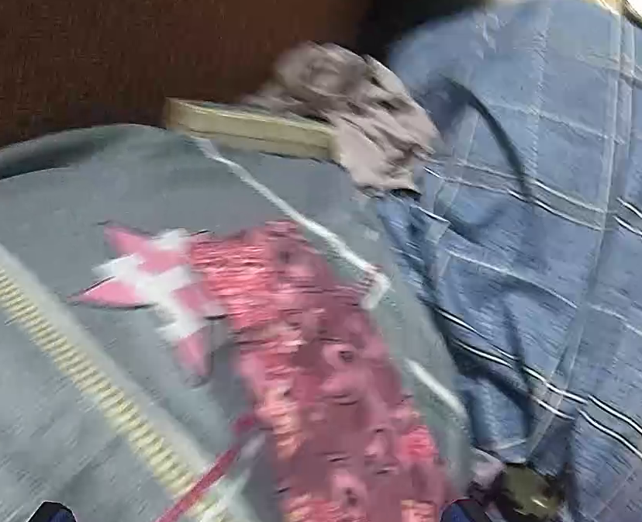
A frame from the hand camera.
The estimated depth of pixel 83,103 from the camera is 32.3cm.
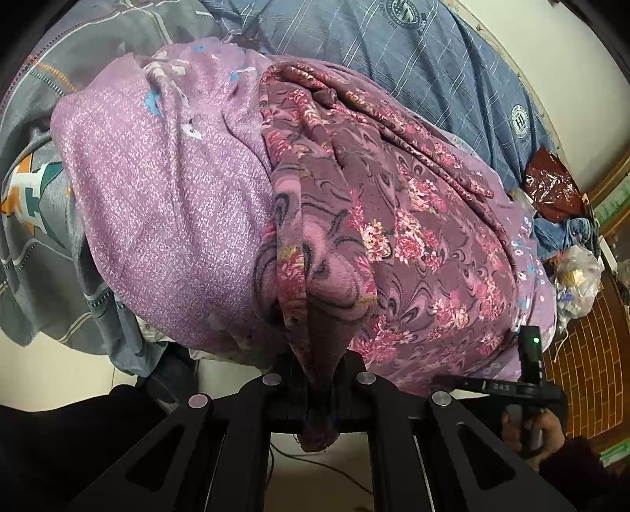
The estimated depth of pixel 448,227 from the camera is 22.3cm.
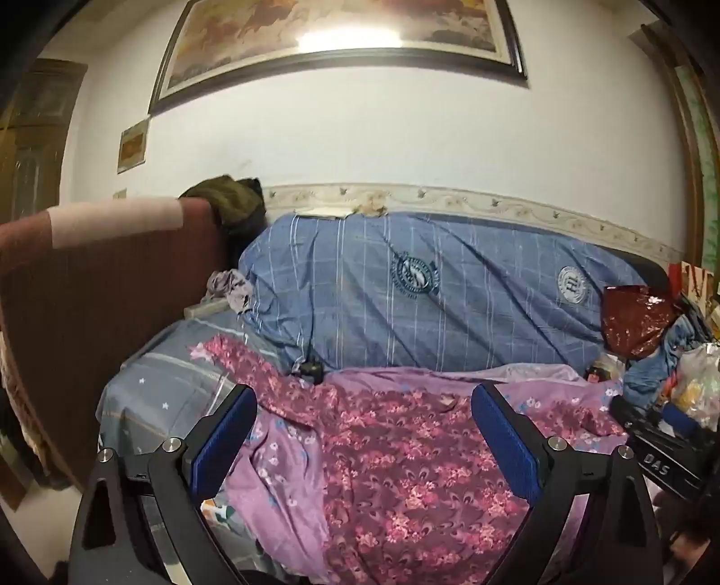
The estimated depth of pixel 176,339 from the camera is 70.2cm.
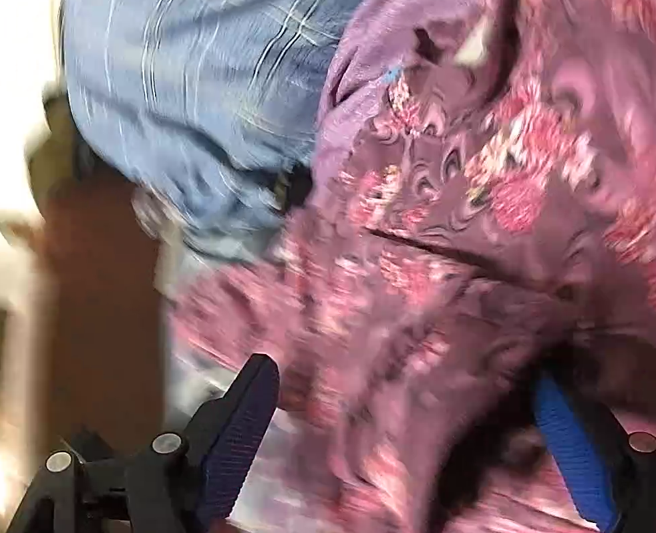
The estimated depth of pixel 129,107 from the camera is 52.6cm.
